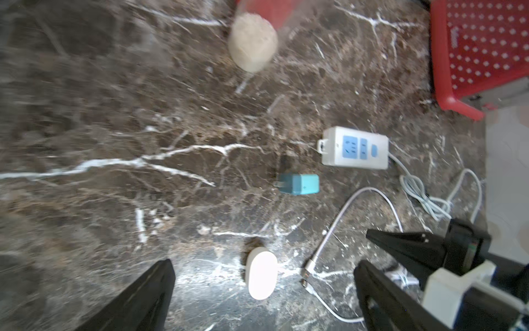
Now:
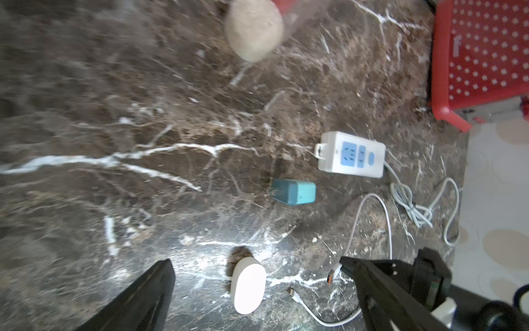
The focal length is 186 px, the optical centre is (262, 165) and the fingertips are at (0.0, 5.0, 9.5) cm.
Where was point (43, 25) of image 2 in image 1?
[91, 60]
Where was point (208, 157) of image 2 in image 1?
[219, 156]
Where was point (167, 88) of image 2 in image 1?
[183, 100]
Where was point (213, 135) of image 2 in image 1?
[223, 137]
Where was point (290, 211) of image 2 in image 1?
[298, 204]
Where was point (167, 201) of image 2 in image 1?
[186, 195]
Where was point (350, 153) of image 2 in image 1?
[351, 146]
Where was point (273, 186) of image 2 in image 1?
[279, 180]
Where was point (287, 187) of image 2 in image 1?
[291, 179]
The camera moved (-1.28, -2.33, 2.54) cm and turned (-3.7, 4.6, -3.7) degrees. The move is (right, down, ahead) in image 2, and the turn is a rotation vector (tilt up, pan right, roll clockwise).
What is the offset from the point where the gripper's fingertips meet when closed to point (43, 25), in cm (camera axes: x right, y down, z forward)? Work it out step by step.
In image 1: (91, 60)
Lens distortion: small
With the camera's turn undone = (91, 60) rotated by (3.7, -4.6, 3.7) degrees = (61, 21)
Shift in x = 61 - 43 = 18 px
Pixels from centre = 61 - 262 = -201 px
Depth = (focal length * move right - pixels from centre * move ahead) / shift = (186 * (-1.28) - (-201) * 2.54) / 18 = (-238.08 - (-510.54)) / 18 = 272.46 / 18 = 15.1 cm
Right of the camera: about -17.9 cm
Down from the camera: about -10.7 cm
Offset = (right, down, depth) - fingertips = (-17.9, -10.7, 15.1) - (0.0, 5.0, 9.5) = (-17.9, -15.7, 5.6) cm
Between the fingers? no
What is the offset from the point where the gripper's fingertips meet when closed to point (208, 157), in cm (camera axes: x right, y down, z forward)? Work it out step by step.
In image 1: (219, 156)
Lens distortion: small
With the camera's turn undone = (219, 156) rotated by (3.7, -4.6, 3.7) degrees = (204, 140)
Shift in y = 140 - 157 = -17 px
Pixels from centre = 140 - 165 = -25 px
Depth = (focal length * move down - pixels from centre * move ahead) / shift = (186 * (-2.33) - (-25) * 2.54) / (-17) = (-433.38 - (-63.5)) / (-17) = -369.88 / (-17) = 21.8 cm
Right of the camera = (x - centre x) * depth / focal length = (208 - 262) * 21.8 / 186 = -6.3 cm
Down from the camera = (y - centre y) * depth / focal length = (157 - 165) * 21.8 / 186 = -0.9 cm
Offset = (right, down, depth) - fingertips = (-6.3, -0.9, 21.8) - (0.0, 5.0, 9.5) = (-6.3, -5.9, 12.3) cm
Between the fingers? no
